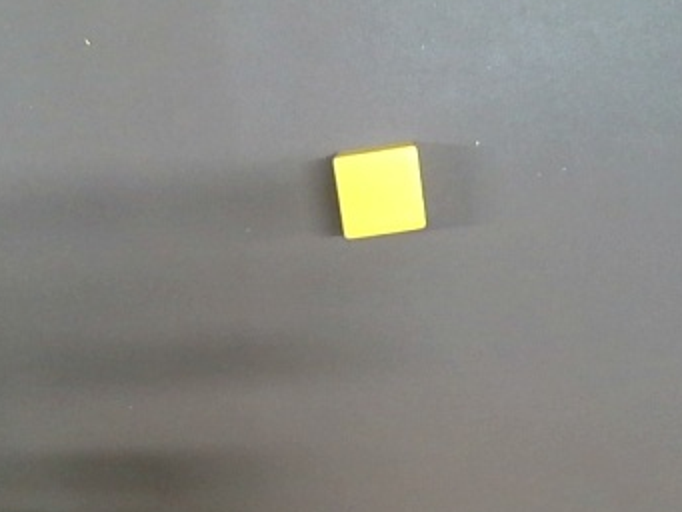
Measured across, the block comes to 4.9 centimeters.
